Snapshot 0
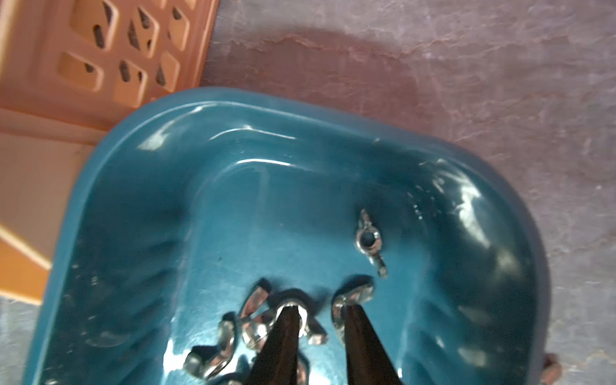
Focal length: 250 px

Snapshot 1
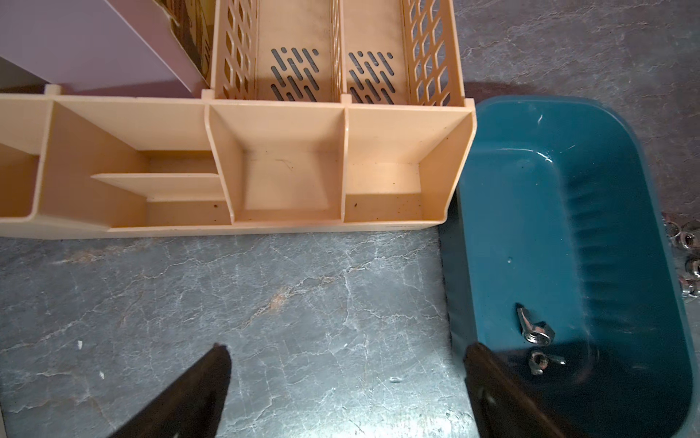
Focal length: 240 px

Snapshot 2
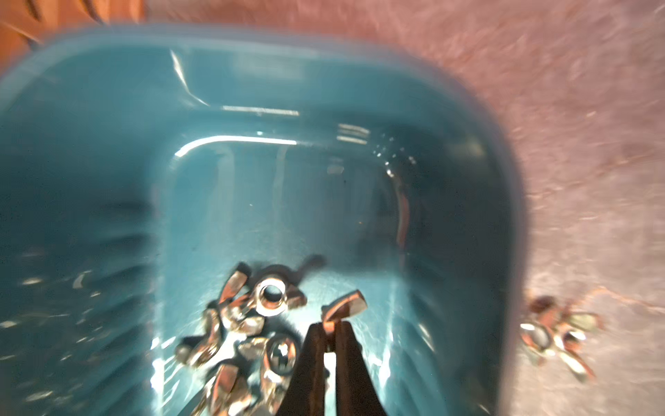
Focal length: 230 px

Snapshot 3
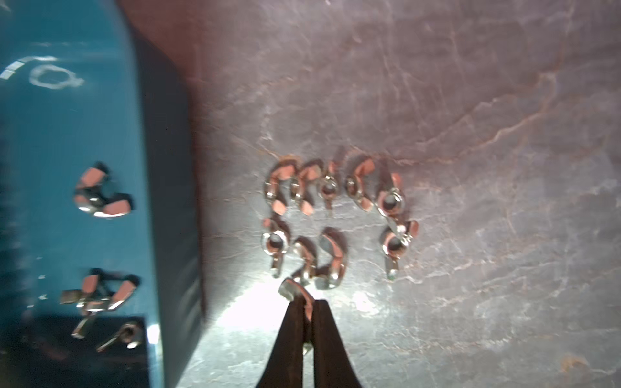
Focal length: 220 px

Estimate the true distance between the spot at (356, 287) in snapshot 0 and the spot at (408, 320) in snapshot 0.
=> 3.4 cm
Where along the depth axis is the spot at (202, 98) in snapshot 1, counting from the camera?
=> 13.9 cm
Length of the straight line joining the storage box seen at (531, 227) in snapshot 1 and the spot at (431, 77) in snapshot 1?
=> 17.4 cm
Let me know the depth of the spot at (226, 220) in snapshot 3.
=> 16.3 cm
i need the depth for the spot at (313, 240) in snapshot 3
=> 16.1 cm
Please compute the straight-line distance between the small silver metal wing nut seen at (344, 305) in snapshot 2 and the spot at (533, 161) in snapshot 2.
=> 12.5 cm
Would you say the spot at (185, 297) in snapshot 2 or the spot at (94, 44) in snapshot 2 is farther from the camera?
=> the spot at (185, 297) in snapshot 2
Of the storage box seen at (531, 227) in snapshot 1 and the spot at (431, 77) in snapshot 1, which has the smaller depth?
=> the spot at (431, 77) in snapshot 1
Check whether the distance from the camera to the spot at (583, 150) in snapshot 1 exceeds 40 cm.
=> no
